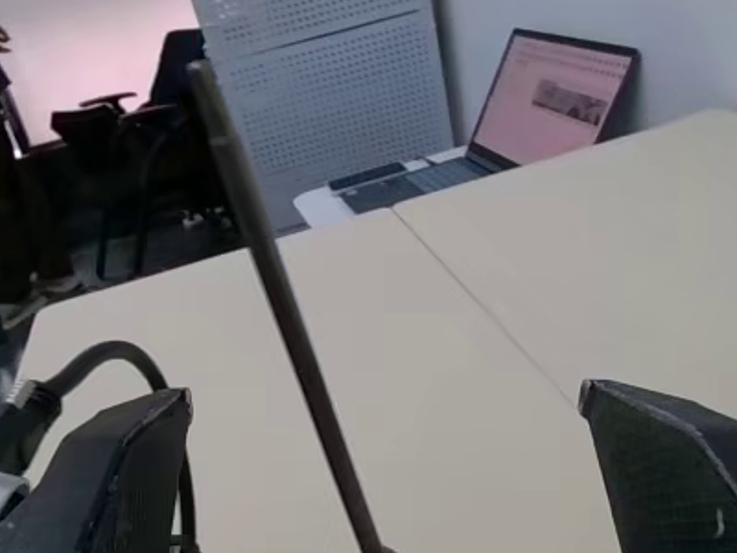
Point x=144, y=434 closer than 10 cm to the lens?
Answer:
Yes.
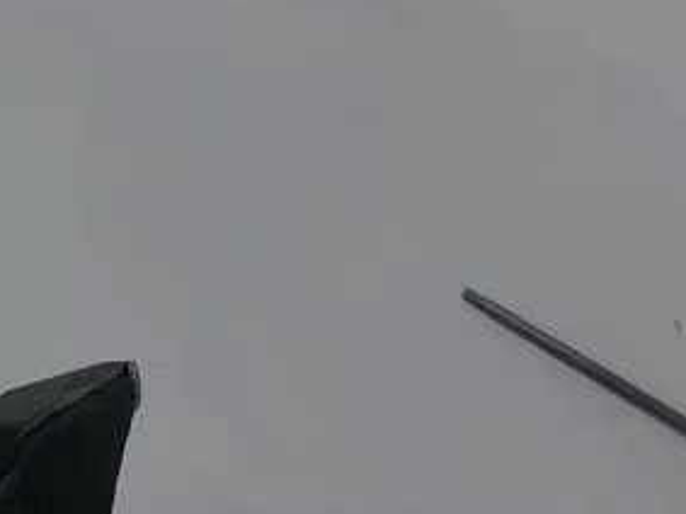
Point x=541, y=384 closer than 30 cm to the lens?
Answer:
Yes.
